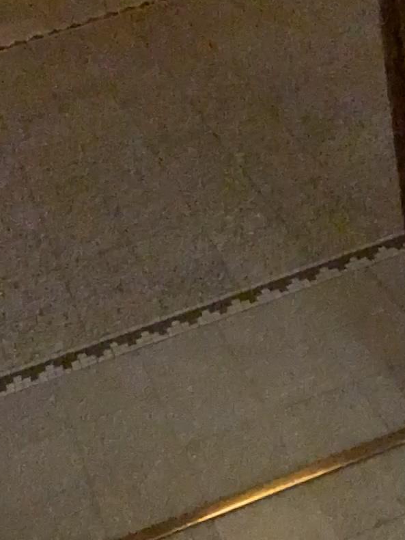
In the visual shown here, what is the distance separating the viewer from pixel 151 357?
256 centimetres

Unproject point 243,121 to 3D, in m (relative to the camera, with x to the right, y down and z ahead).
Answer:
(0.13, -0.47, 3.54)

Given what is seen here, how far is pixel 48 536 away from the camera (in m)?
2.11

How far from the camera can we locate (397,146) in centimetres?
178

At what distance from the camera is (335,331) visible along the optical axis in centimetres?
247

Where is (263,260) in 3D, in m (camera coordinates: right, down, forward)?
(0.16, -0.03, 2.81)

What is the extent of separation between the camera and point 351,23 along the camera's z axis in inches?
160

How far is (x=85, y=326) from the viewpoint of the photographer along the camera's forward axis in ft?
8.98

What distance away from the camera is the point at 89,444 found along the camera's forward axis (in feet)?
7.65

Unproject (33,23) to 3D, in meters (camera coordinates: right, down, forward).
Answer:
(-0.72, -1.05, 4.87)

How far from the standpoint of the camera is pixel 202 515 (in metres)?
2.06

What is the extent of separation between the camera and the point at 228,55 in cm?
406
